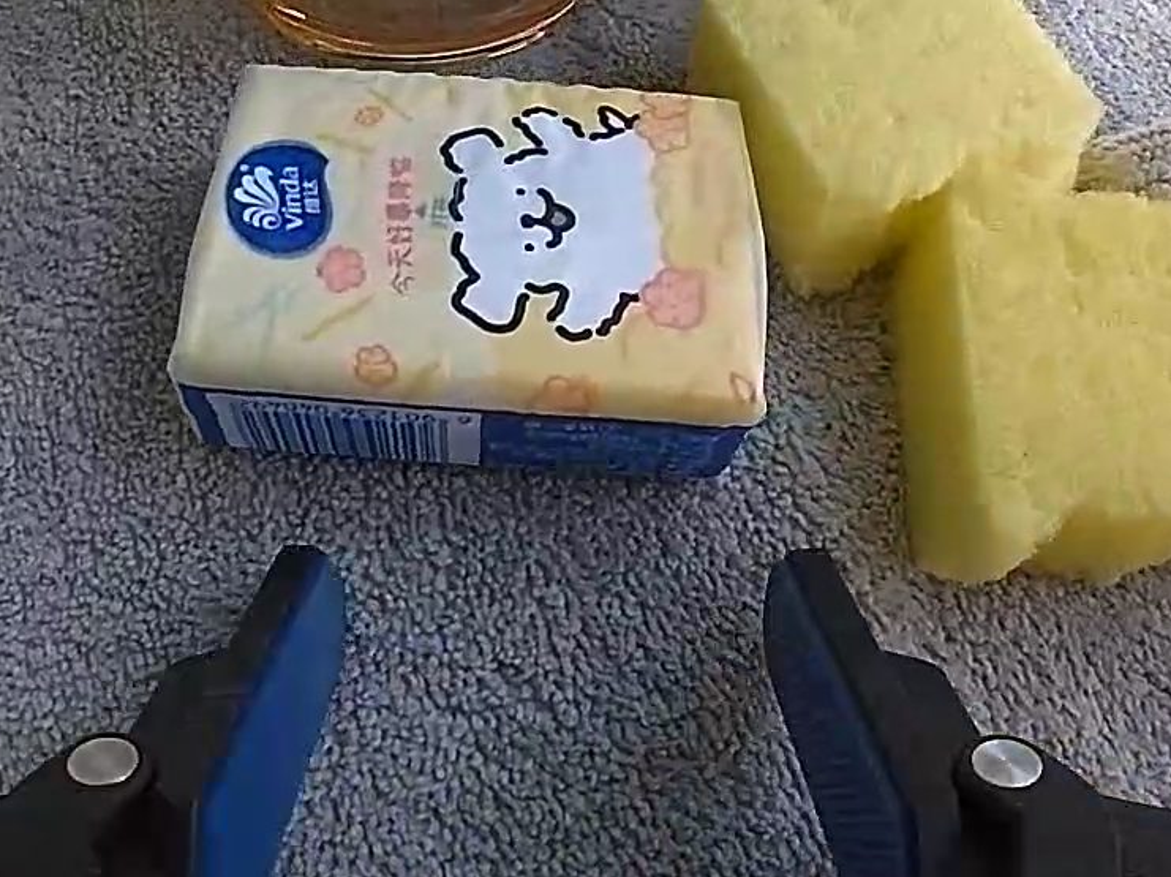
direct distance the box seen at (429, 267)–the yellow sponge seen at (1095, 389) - 92 millimeters
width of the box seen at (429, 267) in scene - 73 millimeters
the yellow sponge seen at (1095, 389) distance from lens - 119 millimeters
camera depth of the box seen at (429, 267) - 119 millimeters
